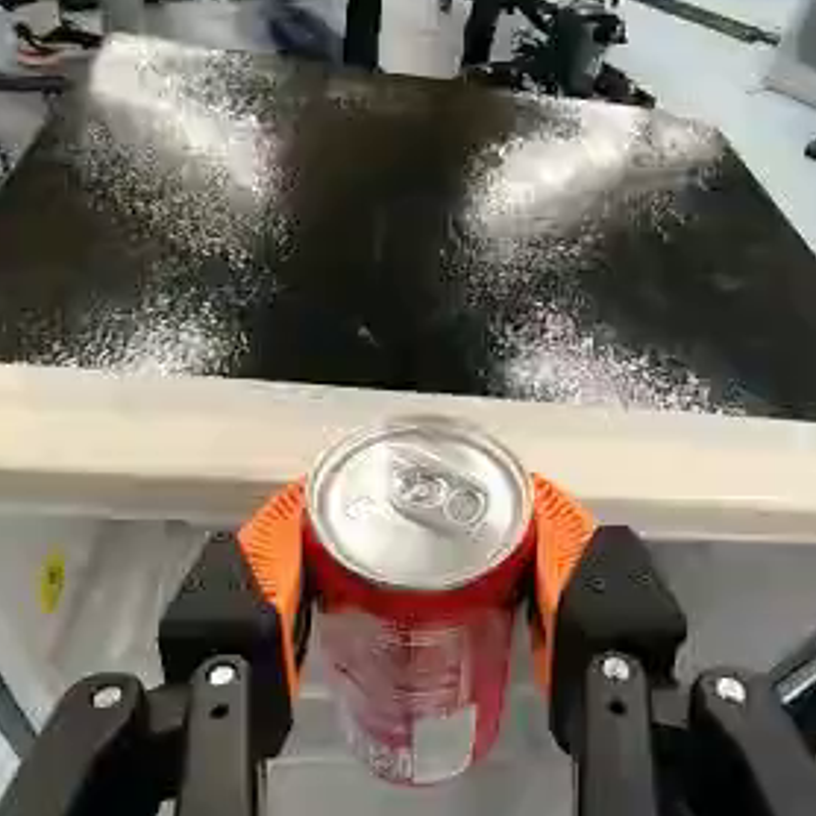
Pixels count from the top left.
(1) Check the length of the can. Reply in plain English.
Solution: I make the can about 10.5 centimetres.
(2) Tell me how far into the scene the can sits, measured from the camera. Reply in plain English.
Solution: 16.7 centimetres, roughly.
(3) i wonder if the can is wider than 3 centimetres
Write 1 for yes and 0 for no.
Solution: 1
